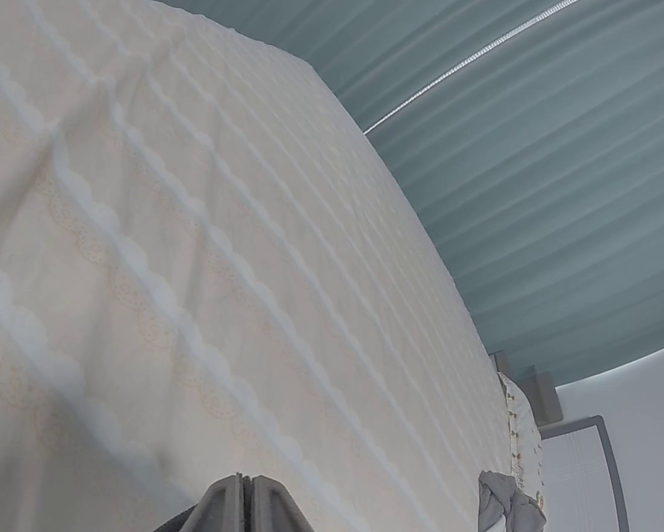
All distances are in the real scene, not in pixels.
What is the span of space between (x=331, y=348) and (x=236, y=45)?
0.586m

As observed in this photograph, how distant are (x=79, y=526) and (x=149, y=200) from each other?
0.655 feet

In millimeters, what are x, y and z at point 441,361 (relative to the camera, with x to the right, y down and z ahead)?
(225, 182, 612)

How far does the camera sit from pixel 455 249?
60.89 inches

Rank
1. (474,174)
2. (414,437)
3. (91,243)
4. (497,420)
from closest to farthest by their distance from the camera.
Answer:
(91,243), (414,437), (497,420), (474,174)

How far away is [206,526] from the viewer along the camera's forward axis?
0.053 meters

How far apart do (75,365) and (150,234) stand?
0.099 metres

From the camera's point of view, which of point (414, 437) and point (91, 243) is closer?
point (91, 243)

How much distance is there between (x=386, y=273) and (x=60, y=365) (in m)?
0.489

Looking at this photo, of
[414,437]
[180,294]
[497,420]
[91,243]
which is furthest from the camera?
[497,420]

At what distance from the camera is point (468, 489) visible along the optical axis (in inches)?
19.37

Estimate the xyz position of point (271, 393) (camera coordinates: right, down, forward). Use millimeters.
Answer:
(-40, 89, 205)

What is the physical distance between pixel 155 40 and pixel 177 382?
1.320 ft

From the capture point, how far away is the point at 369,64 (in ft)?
4.285

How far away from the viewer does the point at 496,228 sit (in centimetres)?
146.7

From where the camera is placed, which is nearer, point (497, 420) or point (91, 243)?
point (91, 243)

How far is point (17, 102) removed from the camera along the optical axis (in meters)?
0.132

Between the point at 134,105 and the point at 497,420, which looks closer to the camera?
the point at 134,105

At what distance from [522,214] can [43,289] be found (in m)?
1.680

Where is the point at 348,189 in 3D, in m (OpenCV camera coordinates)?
(0.033, -0.139, 0.584)

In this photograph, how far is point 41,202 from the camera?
124 mm

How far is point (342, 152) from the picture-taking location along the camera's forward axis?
0.691 metres

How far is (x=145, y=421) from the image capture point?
0.123 m
